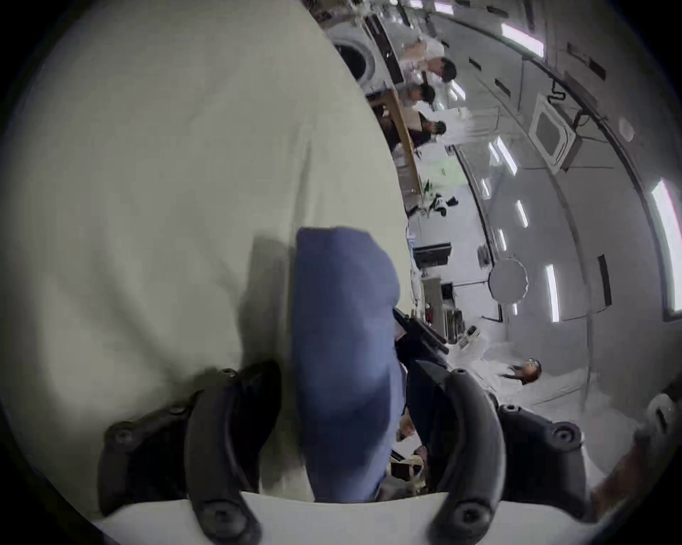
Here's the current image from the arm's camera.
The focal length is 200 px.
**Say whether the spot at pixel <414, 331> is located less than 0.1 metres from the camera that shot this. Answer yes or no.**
no

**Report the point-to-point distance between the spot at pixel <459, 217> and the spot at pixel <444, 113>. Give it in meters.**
3.60 metres

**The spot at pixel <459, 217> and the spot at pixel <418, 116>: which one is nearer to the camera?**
the spot at pixel <418, 116>

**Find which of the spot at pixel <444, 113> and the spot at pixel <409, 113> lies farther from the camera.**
the spot at pixel <444, 113>

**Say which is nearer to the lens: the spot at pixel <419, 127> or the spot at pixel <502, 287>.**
the spot at pixel <419, 127>

